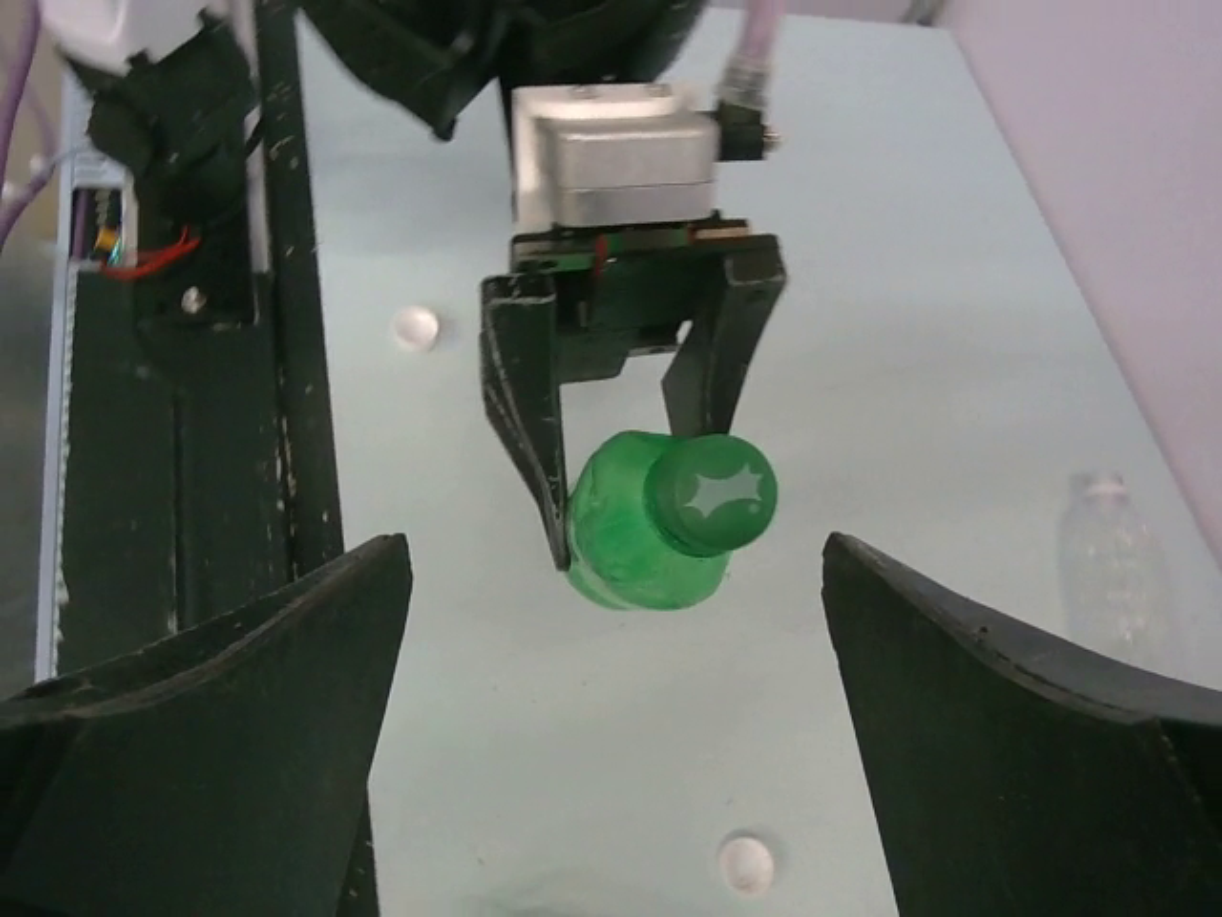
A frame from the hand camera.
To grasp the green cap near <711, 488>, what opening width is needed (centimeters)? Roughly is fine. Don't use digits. Three centimetres
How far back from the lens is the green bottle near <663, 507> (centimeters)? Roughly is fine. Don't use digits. Nineteen centimetres
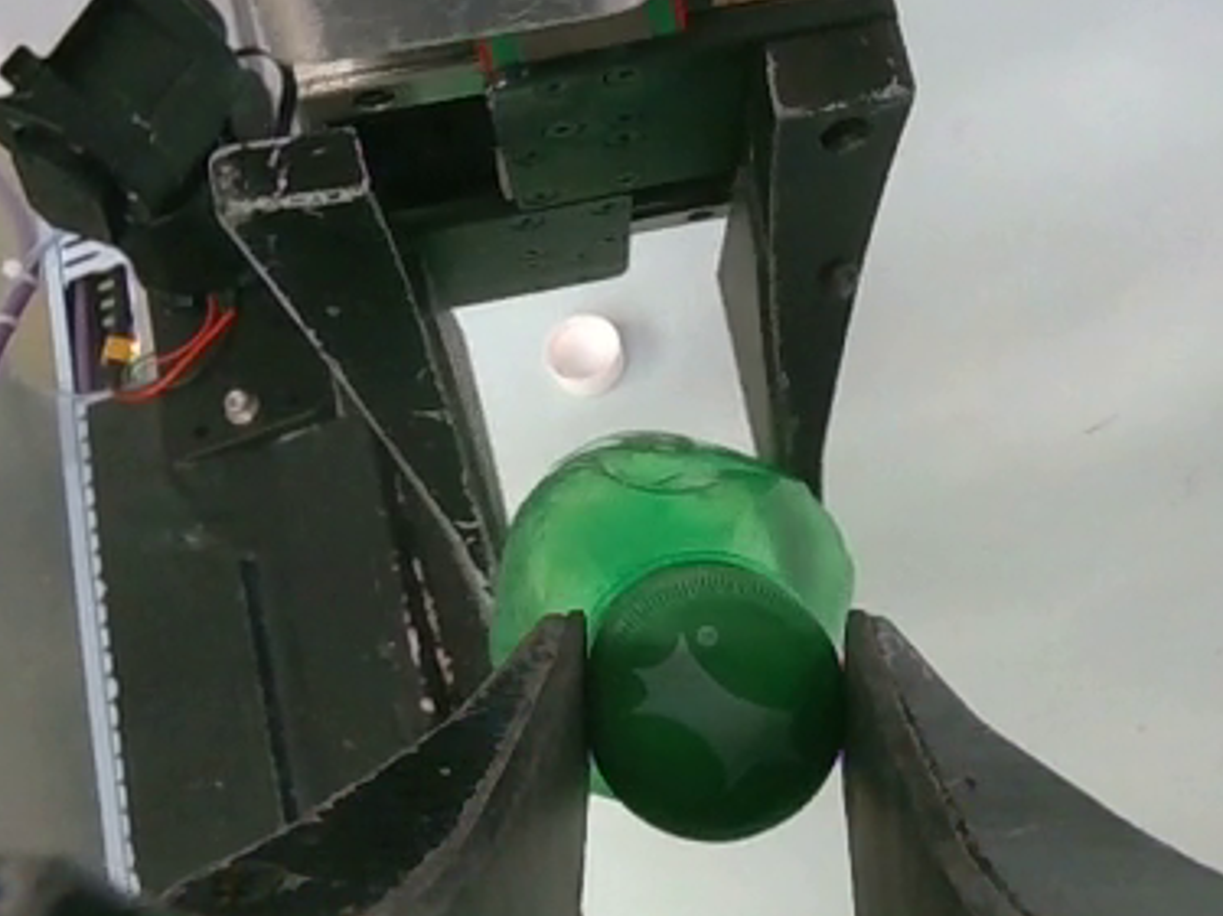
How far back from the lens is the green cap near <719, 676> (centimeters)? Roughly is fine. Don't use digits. Thirteen centimetres
